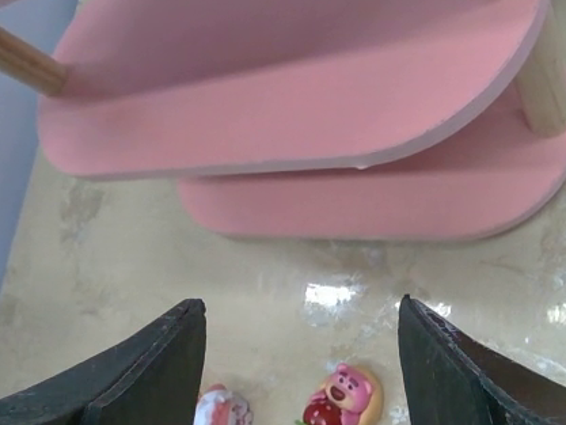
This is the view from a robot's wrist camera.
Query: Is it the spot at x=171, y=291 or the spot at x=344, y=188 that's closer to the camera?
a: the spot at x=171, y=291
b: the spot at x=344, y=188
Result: b
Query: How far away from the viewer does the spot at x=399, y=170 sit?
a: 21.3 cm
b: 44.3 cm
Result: b
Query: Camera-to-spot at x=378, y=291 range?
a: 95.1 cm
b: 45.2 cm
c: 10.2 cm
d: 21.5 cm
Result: b
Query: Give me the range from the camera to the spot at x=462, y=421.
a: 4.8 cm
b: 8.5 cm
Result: b
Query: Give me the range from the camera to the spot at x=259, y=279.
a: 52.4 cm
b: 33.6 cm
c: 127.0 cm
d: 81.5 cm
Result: a
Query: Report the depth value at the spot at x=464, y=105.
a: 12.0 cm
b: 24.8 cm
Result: b
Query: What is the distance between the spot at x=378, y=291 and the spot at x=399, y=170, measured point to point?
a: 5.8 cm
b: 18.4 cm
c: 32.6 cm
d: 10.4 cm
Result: d
